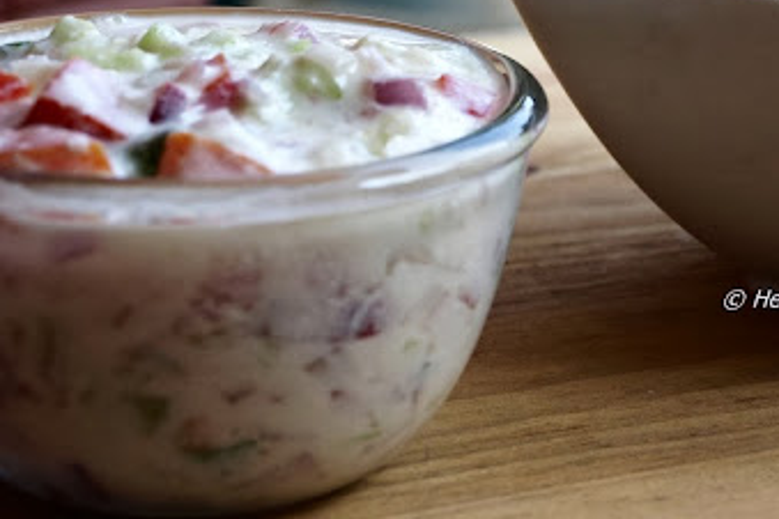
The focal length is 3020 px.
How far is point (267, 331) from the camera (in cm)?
47.6
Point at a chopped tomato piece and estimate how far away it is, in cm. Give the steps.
Position in the image: (86, 102)
Opposite edges: (42, 90), (141, 118)
Span in the image = sqrt((141 - 42)**2 + (118 - 90)**2) = 103 px
Physical span ~ 1.7 cm
Depth = focal length * physical span / span in the image = 3020 * 1.7 / 103 = 49.8 cm
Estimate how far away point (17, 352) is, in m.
0.476
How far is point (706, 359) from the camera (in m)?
0.565
